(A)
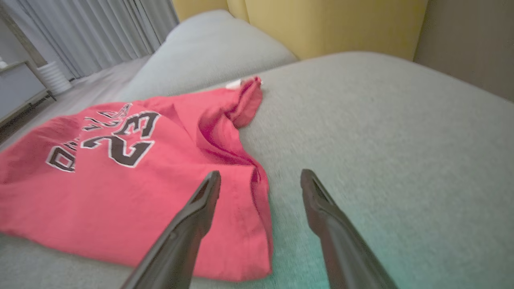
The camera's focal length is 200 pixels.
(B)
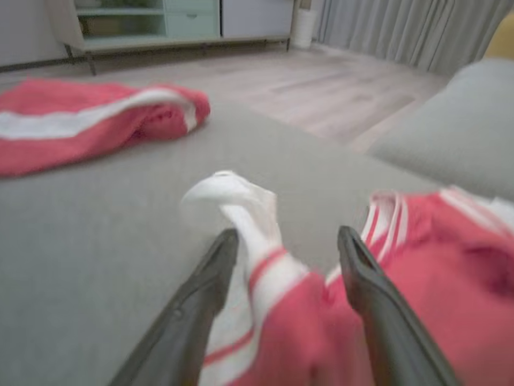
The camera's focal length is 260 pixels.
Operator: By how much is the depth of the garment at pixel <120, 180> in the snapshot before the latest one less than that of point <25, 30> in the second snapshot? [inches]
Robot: 57.8 in.
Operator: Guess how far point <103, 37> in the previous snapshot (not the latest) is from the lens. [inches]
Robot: About 110.5 in.
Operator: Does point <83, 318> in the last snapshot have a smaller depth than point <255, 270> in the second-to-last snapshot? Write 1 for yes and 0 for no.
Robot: 0
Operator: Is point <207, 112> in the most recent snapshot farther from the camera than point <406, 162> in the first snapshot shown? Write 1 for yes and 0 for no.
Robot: 1
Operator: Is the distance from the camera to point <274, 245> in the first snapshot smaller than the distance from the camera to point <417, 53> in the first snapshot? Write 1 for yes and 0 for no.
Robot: 1
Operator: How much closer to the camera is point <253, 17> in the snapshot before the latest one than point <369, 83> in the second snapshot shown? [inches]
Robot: 39.2 in.
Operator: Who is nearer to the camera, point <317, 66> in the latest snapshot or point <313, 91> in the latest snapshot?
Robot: Point <313, 91> in the latest snapshot.
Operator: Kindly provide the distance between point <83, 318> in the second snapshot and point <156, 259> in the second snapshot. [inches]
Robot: About 1.9 in.
